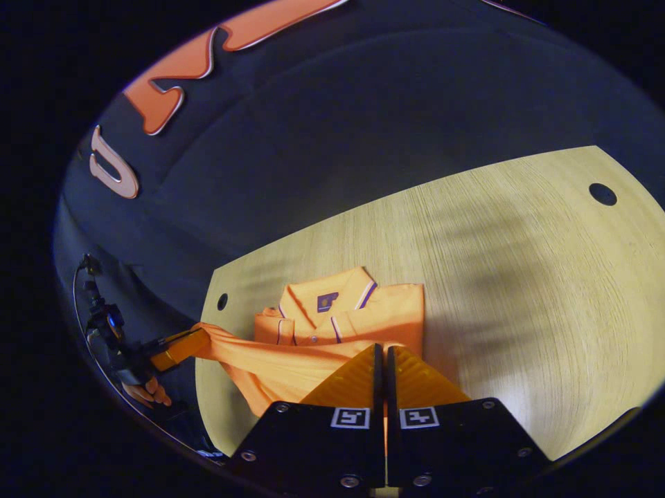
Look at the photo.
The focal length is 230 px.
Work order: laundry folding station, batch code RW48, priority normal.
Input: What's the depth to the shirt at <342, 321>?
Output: 25.9 cm.
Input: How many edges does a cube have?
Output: A cube has 12 edges.
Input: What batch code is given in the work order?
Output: The batch code is RW48.
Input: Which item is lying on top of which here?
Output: The orange shirt is lying on the wooden table.
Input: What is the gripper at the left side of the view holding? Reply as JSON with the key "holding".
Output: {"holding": "orange fabric"}
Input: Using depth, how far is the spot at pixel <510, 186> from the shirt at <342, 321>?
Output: 32.6 cm.
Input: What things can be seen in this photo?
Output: There is an orange collared shirt, a light wooden table, a dark backdrop with orange lettering, and two grippers.
